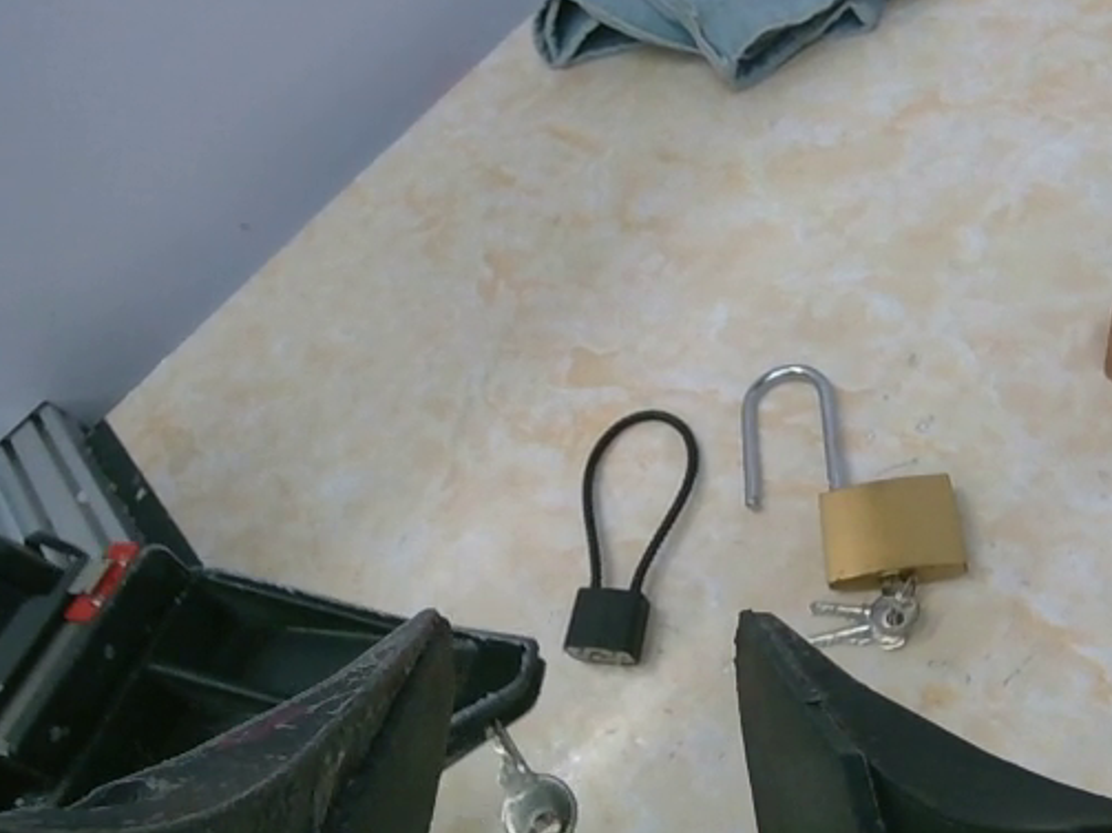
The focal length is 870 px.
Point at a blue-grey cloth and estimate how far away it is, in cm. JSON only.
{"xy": [746, 20], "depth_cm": 53.3}
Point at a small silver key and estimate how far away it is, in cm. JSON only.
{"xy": [883, 621], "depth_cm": 35.7}
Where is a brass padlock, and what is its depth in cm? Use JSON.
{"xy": [894, 526], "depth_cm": 36.8}
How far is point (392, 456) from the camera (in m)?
0.519
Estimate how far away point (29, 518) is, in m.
0.620
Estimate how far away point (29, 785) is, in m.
0.164
